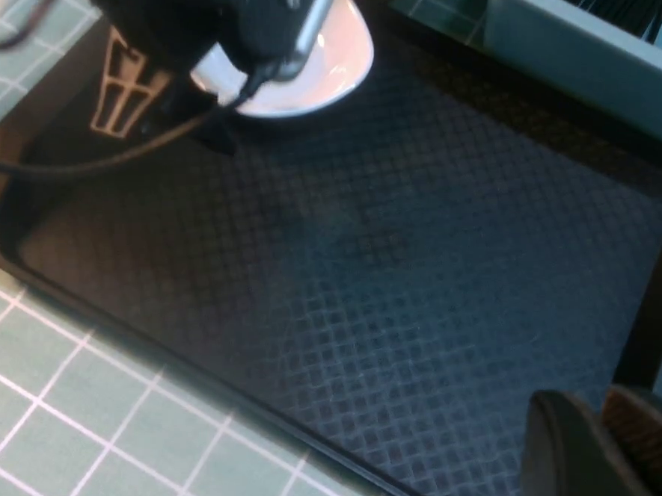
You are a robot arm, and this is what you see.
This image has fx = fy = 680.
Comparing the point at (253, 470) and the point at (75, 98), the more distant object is the point at (75, 98).
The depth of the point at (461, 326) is 0.417 m.
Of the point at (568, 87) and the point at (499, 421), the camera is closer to the point at (499, 421).
